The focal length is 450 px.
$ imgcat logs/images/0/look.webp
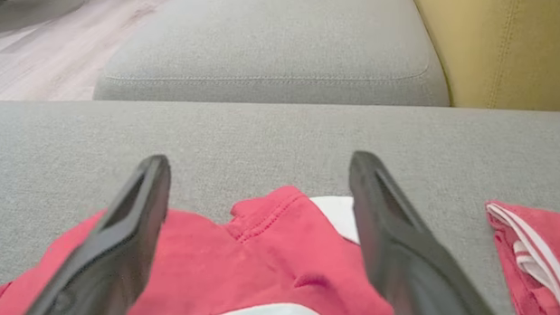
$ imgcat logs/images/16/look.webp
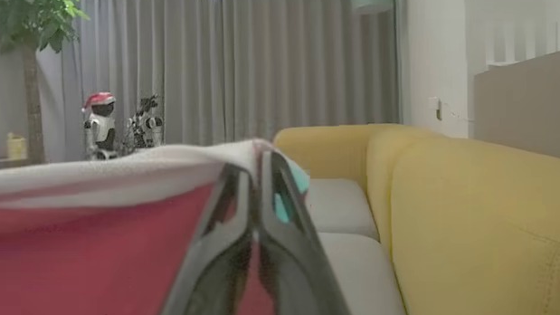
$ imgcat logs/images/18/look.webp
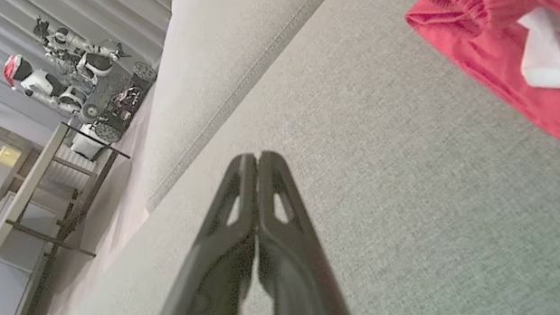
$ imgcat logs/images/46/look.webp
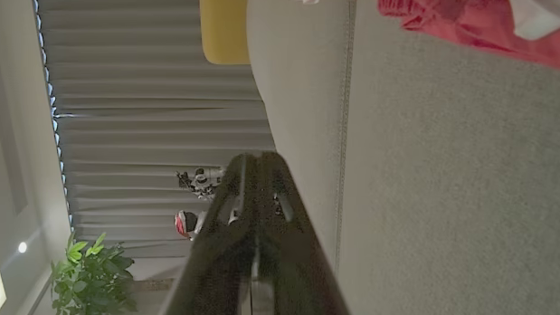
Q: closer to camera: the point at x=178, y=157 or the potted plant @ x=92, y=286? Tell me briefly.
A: The potted plant @ x=92, y=286.
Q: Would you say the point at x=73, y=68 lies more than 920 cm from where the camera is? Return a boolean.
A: False
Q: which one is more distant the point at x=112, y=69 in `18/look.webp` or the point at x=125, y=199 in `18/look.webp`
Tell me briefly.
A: The point at x=112, y=69 in `18/look.webp`, by depth.
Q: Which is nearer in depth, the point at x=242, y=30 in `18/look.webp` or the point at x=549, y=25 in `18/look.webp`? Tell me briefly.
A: Should be the point at x=549, y=25 in `18/look.webp`.
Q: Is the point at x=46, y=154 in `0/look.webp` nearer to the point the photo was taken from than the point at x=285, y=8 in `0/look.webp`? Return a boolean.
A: True
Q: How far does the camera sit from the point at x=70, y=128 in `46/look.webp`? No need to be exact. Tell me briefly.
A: I'd say 387 cm.
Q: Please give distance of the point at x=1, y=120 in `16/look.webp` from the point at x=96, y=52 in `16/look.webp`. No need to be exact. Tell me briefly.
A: It's about 109 cm.
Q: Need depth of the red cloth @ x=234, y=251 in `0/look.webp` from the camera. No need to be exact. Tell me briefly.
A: Maybe 26 cm.
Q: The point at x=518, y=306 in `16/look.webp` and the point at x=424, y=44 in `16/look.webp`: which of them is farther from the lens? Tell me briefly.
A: It's the point at x=424, y=44 in `16/look.webp`.
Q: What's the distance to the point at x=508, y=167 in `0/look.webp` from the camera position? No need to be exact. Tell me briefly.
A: Estimated at 37 cm.
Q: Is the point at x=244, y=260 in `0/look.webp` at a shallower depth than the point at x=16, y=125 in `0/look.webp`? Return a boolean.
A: True
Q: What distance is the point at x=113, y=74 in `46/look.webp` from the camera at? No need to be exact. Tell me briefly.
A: Approximately 375 cm.
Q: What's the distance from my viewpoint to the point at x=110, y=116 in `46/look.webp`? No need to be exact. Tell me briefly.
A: The camera is 388 cm from the point at x=110, y=116 in `46/look.webp`.
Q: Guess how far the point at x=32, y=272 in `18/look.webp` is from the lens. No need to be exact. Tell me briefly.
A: Its depth is about 256 cm.
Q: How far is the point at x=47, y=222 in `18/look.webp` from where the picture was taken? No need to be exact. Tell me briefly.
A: Somewhere near 297 cm.
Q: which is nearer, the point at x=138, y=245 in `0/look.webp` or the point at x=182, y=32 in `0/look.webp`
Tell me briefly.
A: The point at x=138, y=245 in `0/look.webp` is nearer.
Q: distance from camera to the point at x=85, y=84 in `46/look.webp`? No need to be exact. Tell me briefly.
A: The depth is 375 cm.
